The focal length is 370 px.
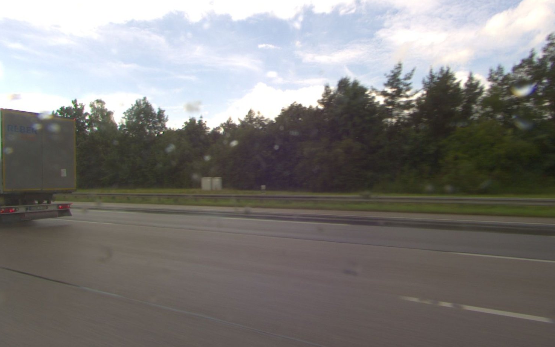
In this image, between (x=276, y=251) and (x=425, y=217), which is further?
(x=425, y=217)

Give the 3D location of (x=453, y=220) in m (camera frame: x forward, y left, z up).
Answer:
(14.62, -7.01, -1.80)

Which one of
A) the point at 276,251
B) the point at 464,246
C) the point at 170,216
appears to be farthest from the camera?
the point at 170,216

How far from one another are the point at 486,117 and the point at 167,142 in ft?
114

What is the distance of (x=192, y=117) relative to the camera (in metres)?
54.8

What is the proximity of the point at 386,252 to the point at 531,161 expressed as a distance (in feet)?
95.1

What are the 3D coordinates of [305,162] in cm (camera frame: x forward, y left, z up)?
(3521, -263, 99)

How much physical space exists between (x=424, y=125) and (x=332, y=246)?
2750 centimetres

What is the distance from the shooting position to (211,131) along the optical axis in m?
56.3

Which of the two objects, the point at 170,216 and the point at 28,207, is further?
the point at 170,216

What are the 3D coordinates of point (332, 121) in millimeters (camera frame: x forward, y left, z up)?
(35983, -5365, 4818)

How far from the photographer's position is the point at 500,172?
1102 inches

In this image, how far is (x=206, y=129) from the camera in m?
56.4

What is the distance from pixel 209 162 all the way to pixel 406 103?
21.8m

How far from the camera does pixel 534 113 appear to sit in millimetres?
30866

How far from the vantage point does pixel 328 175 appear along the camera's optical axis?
32420mm

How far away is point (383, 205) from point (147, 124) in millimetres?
38739

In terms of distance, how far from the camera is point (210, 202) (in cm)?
2593

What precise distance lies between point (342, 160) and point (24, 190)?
2339cm

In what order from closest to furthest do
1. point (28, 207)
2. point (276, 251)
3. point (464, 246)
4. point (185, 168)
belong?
point (276, 251) < point (464, 246) < point (28, 207) < point (185, 168)

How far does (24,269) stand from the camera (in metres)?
6.52

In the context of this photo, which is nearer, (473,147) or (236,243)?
(236,243)

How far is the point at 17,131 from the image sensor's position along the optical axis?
1228cm
